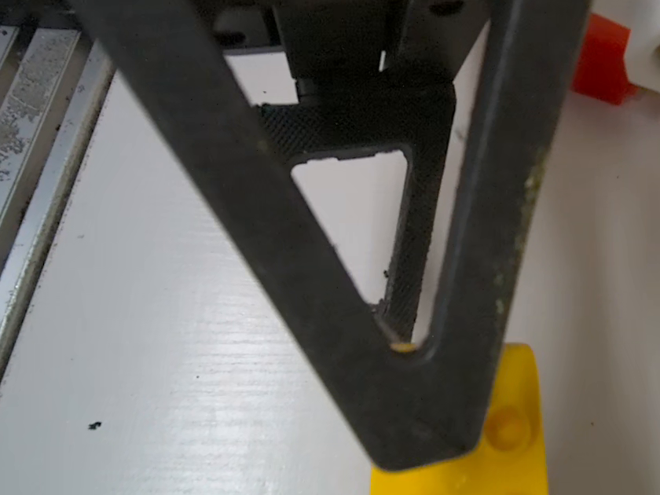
Operator: whats closer to the camera the spot at pixel x=650, y=376 or the spot at pixel x=348, y=294
Robot: the spot at pixel x=348, y=294
Operator: Would the spot at pixel x=522, y=155 be more than 0.11 m from the camera in this shot? Write 1 for yes and 0 for no.
Robot: 0
Operator: Please tell me the depth of the spot at pixel x=58, y=242 as seen from the camera. Answer in m.
Robot: 0.255 m
Operator: Please compare the spot at pixel x=9, y=317 and the spot at pixel x=185, y=95 and say which is nearer to the camera.
Robot: the spot at pixel x=185, y=95
Operator: Determine whether the spot at pixel x=45, y=329 is positioned at a distance of less than 0.46 m from the camera. Write 1 for yes and 0 for no.
Robot: 1
